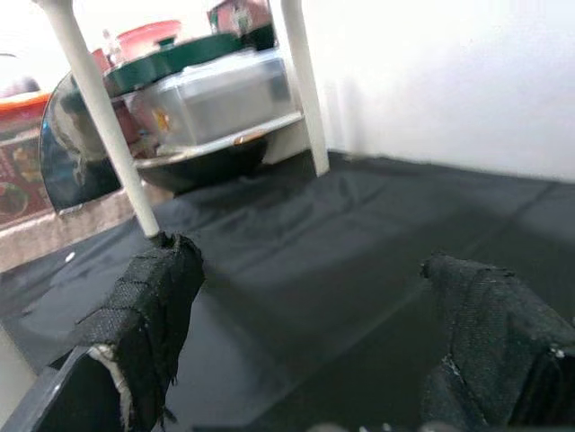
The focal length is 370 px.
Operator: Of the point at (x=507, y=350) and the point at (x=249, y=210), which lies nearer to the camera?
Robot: It's the point at (x=507, y=350).
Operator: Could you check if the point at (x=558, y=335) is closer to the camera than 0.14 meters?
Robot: Yes
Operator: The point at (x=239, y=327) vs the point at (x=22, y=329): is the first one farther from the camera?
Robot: No
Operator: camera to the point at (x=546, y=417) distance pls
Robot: It's about 0.063 meters away.
